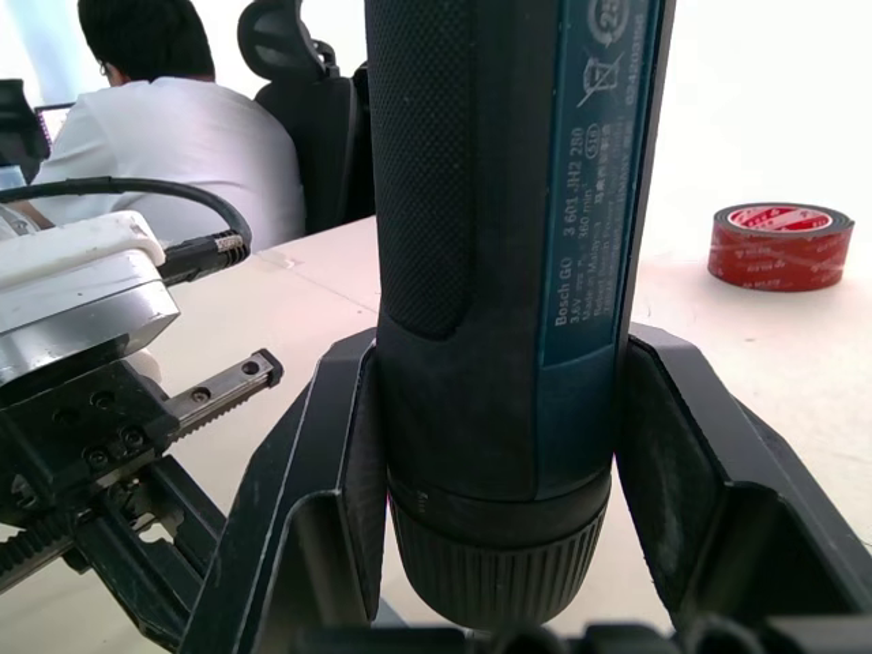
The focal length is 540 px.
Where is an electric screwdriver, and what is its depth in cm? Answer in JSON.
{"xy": [515, 108], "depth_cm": 5.7}
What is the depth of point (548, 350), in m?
0.066
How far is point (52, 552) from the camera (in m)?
0.137
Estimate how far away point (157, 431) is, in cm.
14.2
